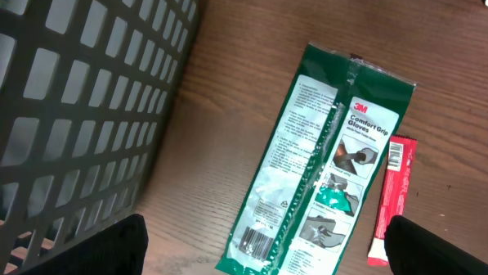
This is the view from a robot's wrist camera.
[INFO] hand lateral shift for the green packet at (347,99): right 10.1 centimeters
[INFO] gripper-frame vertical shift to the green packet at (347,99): down 2.8 centimeters
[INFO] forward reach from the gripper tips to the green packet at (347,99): 23.3 centimeters
